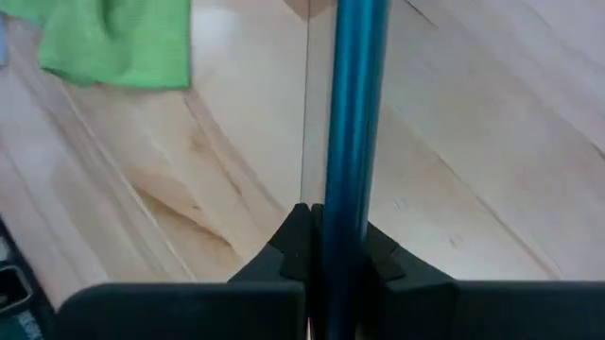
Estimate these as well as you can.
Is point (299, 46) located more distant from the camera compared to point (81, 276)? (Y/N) N.
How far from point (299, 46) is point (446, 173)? Approx. 10.6 cm.
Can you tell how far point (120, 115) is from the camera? Approx. 25.0 cm.
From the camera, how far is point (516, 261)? Approx. 14.5 cm.
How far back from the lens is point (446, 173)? Approx. 15.4 cm.
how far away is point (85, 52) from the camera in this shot Approx. 25.5 cm.
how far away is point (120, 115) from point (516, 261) Approx. 28.4 cm.
